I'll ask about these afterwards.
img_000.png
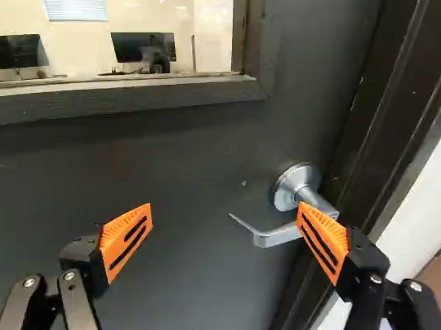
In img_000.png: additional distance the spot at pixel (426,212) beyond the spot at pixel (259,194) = 10.0 centimeters
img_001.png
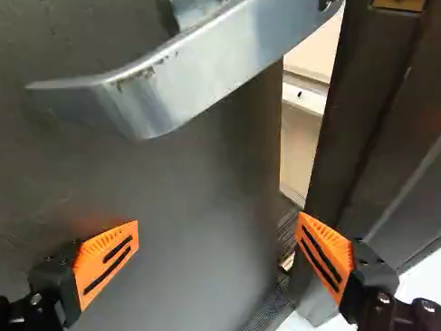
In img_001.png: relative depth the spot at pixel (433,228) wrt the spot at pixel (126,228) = 4.5 centimeters
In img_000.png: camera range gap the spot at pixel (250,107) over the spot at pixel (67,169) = 4.0 centimeters
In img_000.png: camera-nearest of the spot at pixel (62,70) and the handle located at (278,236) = The spot at pixel (62,70)
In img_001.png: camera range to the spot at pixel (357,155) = 21.4 centimeters
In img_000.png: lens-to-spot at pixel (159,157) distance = 20.2 centimeters
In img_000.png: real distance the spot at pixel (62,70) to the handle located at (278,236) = 26.3 centimeters
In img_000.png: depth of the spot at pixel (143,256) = 25.9 centimeters
